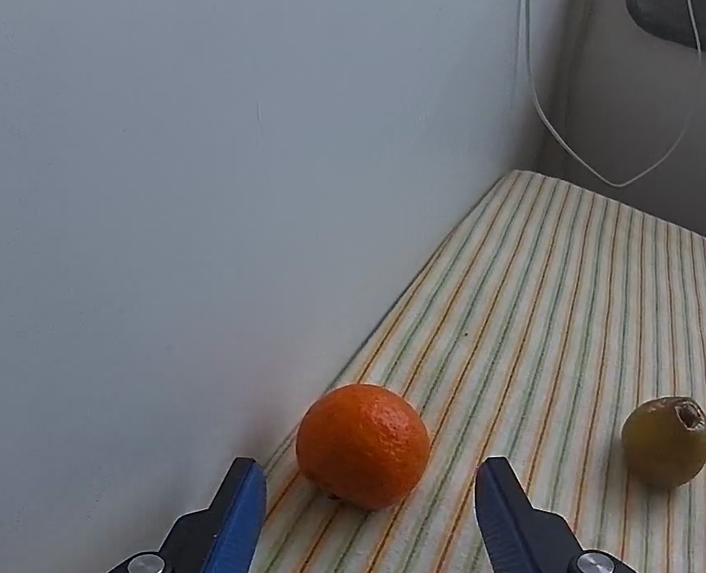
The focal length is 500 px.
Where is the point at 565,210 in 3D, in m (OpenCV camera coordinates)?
(0.130, -0.049, 0.290)

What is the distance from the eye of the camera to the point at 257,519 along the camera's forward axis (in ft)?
0.34

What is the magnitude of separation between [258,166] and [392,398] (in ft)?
0.24

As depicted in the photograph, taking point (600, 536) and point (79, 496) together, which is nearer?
point (79, 496)

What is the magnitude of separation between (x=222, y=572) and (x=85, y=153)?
0.07 m

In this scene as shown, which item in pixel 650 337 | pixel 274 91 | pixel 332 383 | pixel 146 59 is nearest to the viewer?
pixel 146 59

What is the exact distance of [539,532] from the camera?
0.259 ft

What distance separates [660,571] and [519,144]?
0.29 m

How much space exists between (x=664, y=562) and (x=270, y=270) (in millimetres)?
151

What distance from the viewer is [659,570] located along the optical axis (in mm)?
119

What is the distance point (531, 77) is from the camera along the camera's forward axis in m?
0.32

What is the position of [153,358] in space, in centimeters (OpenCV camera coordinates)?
(-4.0, 1.4, 9.4)

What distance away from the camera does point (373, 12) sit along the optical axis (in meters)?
0.12

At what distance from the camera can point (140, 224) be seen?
3.18 inches

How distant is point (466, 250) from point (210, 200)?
0.18 m

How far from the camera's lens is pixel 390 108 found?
15.0cm

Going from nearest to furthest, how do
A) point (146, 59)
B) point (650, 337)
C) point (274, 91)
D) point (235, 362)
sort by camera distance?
point (146, 59) < point (274, 91) < point (235, 362) < point (650, 337)

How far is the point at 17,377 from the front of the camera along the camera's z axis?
0.213ft

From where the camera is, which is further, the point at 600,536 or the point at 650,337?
the point at 650,337

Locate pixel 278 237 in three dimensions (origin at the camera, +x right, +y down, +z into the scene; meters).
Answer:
(-0.018, -0.012, 0.121)

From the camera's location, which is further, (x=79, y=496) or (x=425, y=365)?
(x=425, y=365)

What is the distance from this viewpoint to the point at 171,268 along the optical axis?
0.300 ft

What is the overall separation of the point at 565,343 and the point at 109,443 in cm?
17.9
